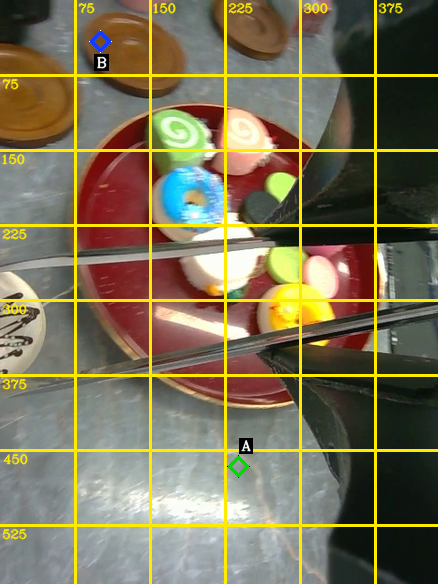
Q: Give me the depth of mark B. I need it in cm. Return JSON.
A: {"result_cm": 36.9}
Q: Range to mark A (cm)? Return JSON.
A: {"result_cm": 27.9}
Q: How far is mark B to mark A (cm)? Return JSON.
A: {"result_cm": 43.0}
